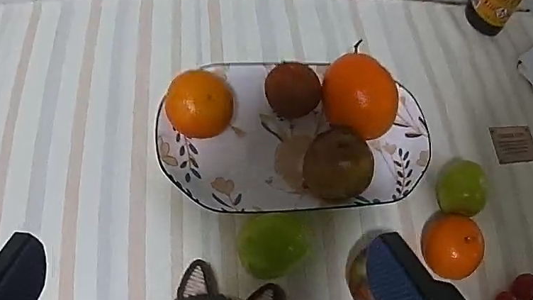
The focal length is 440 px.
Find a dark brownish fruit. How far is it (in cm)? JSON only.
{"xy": [293, 88], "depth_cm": 39.5}
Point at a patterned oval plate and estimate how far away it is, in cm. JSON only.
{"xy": [249, 168], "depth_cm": 40.4}
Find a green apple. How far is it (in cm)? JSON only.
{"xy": [462, 184], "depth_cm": 36.2}
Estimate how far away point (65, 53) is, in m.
0.476
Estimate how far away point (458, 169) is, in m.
0.373
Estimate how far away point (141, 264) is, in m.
0.363
